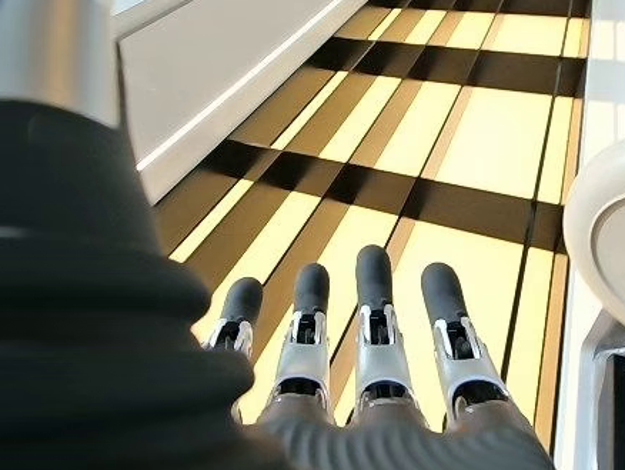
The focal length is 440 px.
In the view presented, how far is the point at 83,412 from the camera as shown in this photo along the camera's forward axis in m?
0.050

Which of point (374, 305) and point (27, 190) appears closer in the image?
point (27, 190)

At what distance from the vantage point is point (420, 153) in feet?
3.135

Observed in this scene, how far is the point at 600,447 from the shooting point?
39.5 cm

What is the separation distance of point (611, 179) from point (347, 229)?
57.9 centimetres

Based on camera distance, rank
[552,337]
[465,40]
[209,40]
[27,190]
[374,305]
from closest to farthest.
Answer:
[27,190]
[374,305]
[552,337]
[209,40]
[465,40]

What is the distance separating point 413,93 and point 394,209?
1.364 ft

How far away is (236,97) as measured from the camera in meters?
1.040

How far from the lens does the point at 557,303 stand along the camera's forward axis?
2.277 feet

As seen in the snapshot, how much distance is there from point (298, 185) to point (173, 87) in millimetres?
328

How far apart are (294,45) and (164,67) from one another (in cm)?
47.6

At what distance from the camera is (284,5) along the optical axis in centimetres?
111.8

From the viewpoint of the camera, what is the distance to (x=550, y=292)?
2.328 feet

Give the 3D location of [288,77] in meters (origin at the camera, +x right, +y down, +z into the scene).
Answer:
(-0.068, -0.448, 1.247)

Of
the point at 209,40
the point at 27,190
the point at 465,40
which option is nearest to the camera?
the point at 27,190

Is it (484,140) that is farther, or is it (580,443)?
(484,140)

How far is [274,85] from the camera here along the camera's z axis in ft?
3.831

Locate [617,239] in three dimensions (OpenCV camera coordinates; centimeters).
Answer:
(23.1, 0.3, 33.5)

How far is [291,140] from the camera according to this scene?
1035mm

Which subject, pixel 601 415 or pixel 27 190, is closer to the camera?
pixel 27 190

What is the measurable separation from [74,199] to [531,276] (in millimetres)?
785

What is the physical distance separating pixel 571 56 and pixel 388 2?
0.703 meters

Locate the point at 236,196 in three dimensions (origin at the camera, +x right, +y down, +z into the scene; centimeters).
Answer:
(-17.2, -8.6, 99.9)
